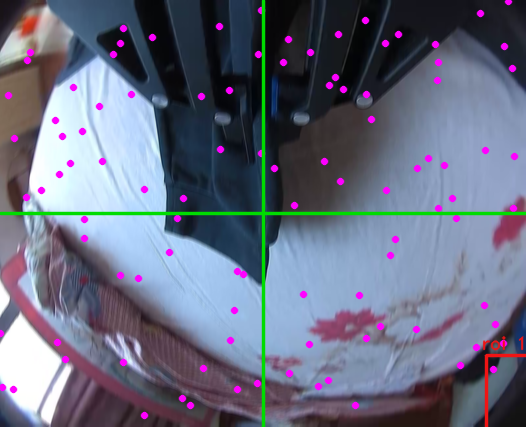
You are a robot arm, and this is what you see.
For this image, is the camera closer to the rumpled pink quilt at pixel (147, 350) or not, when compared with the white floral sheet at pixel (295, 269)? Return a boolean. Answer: false
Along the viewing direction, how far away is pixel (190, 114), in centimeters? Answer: 15.3 centimeters
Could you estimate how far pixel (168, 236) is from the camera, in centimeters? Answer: 23.2 centimeters
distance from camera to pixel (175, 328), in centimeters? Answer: 38.8 centimeters
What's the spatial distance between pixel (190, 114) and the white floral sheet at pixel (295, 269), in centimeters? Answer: 19.1 centimeters
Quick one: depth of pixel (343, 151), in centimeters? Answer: 15.1 centimeters
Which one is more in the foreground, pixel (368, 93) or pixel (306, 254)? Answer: pixel (368, 93)
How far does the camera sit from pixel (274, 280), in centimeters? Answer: 23.6 centimeters
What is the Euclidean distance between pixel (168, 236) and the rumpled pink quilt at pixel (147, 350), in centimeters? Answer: 40.9 centimeters
